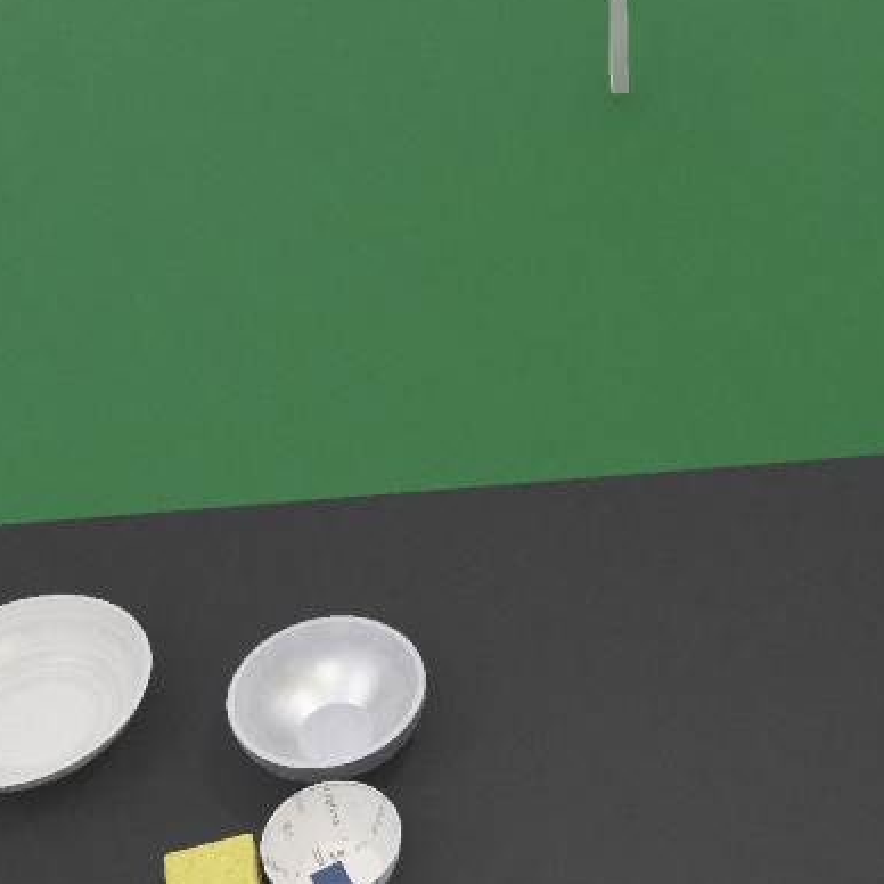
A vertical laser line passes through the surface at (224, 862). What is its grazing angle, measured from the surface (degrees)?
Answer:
90
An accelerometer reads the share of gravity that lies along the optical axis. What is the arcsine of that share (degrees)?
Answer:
39
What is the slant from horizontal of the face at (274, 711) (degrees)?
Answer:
38
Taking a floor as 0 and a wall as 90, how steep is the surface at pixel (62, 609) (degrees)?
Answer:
59
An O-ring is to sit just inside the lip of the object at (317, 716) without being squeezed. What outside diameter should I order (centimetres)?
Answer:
13.0
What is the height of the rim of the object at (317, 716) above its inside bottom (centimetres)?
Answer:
4.7
